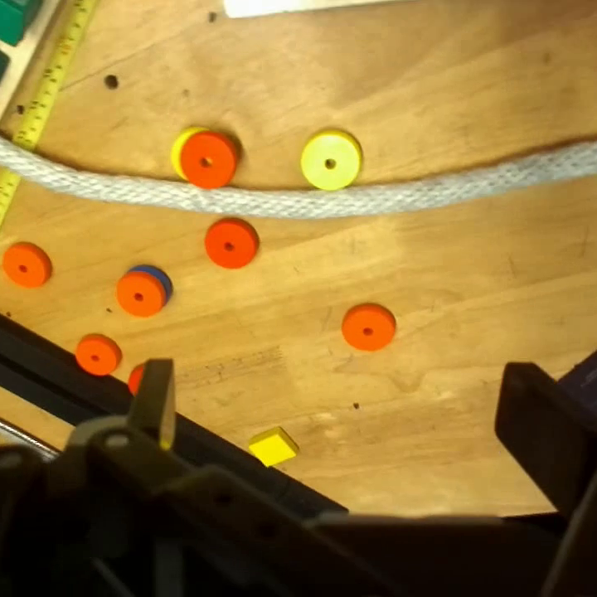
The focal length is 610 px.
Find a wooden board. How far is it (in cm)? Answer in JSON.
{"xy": [511, 276], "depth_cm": 40.4}
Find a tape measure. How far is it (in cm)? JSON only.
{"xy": [36, 114], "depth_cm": 41.0}
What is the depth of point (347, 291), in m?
0.436
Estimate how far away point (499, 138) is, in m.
0.358
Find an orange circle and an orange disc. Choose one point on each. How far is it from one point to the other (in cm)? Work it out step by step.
Orange circle: at (367, 326), depth ≈ 43.7 cm
Orange disc: at (209, 150), depth ≈ 37.9 cm
Difference in the image plane ≈ 15.9 cm
Depth difference = 43.7 − 37.9 = 5.8 cm
Distance = √(difference in the image plane² + depth difference²) = √(15.9² + 5.8²) = 16.9 cm
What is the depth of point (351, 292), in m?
0.435
